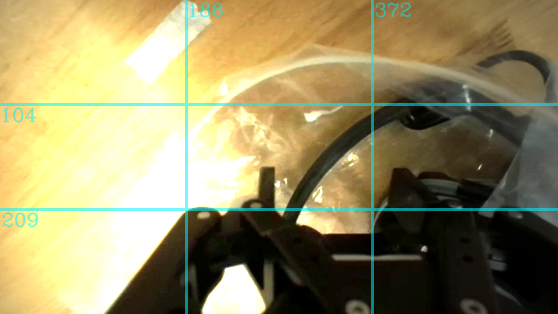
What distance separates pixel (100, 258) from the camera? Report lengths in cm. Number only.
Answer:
20.8
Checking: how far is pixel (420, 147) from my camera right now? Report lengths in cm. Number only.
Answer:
17.7
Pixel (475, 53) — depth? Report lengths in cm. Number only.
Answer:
15.2
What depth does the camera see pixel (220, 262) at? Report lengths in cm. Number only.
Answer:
11.5
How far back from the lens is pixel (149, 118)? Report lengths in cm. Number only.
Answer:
16.1
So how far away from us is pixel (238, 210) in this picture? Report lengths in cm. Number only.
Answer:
12.6
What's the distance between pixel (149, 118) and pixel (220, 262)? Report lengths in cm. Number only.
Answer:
8.6
